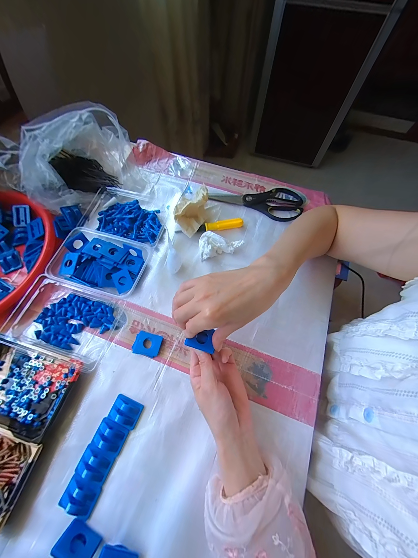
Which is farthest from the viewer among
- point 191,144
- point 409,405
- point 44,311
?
point 191,144

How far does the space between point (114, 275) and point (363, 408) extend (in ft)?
1.44

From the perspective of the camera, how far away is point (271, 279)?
237 millimetres

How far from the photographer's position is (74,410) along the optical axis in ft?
0.99

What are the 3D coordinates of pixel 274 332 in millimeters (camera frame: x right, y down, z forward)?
(116, 94, 353)

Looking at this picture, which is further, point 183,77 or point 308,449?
point 183,77

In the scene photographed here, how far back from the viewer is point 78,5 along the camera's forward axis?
83.1 centimetres

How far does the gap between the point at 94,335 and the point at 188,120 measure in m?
1.42

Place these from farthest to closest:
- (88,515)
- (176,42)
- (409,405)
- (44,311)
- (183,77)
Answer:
1. (183,77)
2. (176,42)
3. (44,311)
4. (88,515)
5. (409,405)

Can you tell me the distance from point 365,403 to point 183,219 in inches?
16.37

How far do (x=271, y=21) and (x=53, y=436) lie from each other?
1.66 meters

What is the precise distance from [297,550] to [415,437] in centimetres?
16.1

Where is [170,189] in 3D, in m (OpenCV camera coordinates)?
(-0.091, -0.212, 0.476)

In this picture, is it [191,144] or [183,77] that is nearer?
[183,77]

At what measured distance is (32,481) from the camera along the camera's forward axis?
267 millimetres

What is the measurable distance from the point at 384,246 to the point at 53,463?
0.56m

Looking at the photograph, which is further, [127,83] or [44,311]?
[127,83]

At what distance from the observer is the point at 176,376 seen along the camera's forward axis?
12.74 inches

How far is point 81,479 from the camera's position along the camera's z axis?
10.49 inches

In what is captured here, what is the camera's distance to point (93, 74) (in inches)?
41.49

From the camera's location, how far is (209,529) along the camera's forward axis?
0.22 meters

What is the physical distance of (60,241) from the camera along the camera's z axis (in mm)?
398

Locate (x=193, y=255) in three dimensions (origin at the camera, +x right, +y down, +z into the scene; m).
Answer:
(-0.032, -0.048, 0.412)
